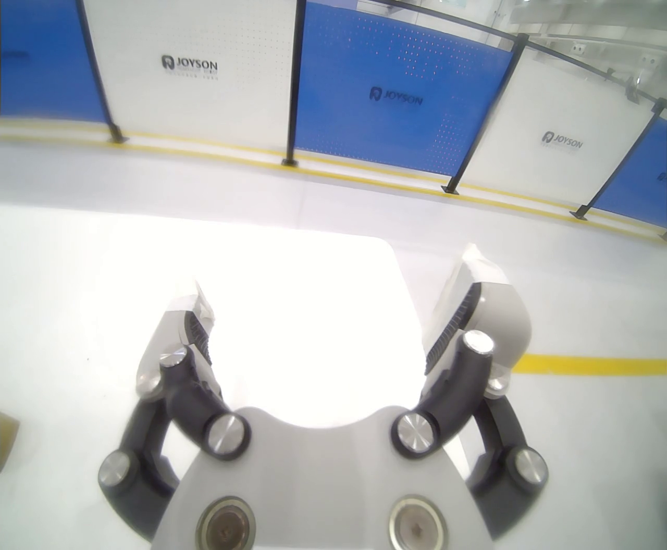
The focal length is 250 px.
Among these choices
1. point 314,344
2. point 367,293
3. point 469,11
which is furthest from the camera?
point 469,11

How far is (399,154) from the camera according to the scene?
6.727ft

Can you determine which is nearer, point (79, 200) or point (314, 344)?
point (314, 344)

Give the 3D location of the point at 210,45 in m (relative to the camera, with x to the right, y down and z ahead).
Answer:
(-0.813, -1.459, 1.545)

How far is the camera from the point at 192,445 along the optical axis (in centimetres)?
21.3

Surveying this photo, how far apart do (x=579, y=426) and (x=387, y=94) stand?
2.15 m

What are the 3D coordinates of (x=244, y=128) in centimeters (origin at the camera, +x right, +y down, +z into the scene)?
(-69.6, -107.8, 192.5)

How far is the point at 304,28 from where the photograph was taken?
4.919ft

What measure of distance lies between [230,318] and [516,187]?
2737 millimetres

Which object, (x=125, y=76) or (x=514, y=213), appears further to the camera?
(x=514, y=213)

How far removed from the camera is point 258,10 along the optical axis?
1432 mm

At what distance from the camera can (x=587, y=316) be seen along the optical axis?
4.544 ft

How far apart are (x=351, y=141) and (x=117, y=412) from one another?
2128 millimetres

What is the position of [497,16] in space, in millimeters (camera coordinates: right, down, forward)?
(1184, -1808, 1636)

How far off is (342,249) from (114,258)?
1.139ft

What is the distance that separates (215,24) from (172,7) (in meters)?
0.28

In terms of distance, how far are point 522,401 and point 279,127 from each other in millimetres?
2228

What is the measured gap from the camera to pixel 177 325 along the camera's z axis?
0.292ft

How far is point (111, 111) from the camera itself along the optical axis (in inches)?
71.47

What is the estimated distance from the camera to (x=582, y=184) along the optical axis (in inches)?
84.62

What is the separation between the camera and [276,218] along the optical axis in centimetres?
153.5

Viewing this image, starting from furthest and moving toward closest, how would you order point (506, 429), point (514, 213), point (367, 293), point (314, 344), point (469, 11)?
point (514, 213) > point (469, 11) > point (367, 293) > point (314, 344) > point (506, 429)

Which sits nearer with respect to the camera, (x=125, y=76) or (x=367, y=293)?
(x=367, y=293)
